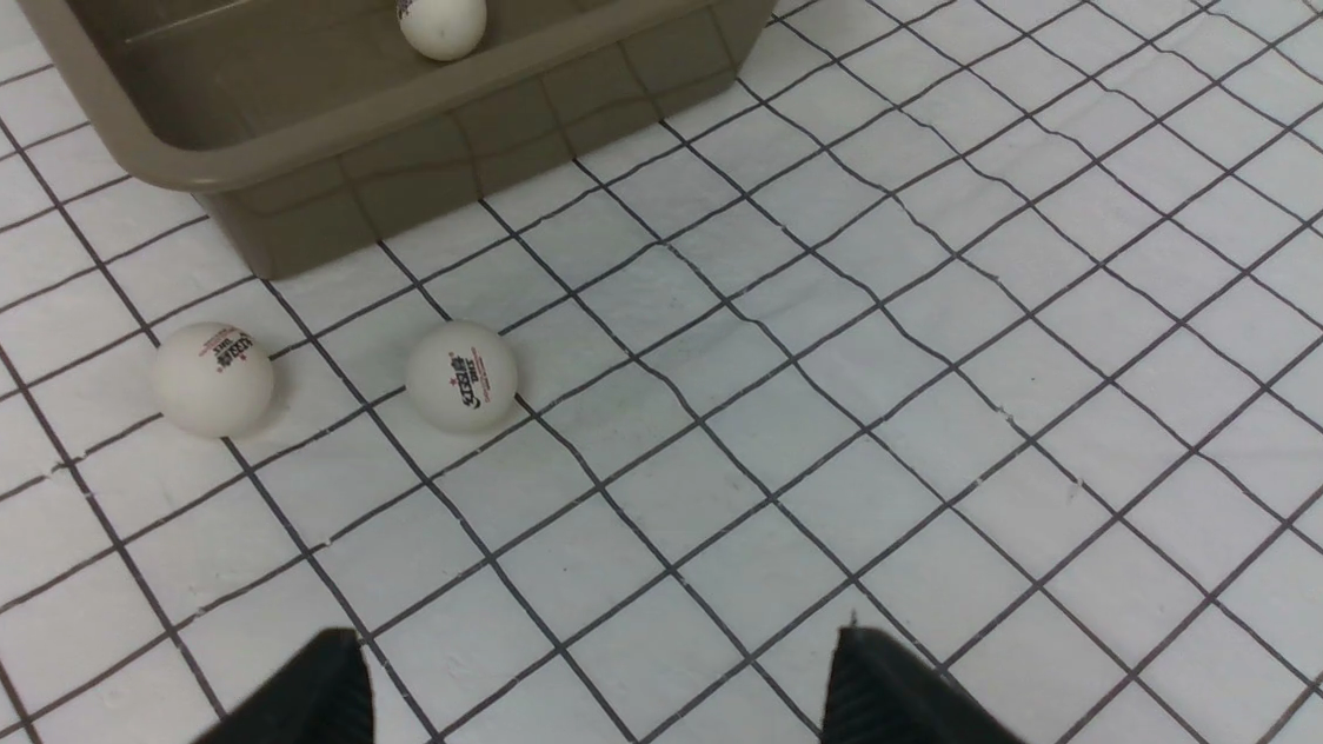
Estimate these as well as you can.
Q1. How wide does the ball near (460, 369) measure? Answer in inches.
A1. 1.5 inches.

Q2. Estimate the distance from the camera to the ball near (460, 369). Answer in inches.
A2. 14.3 inches.

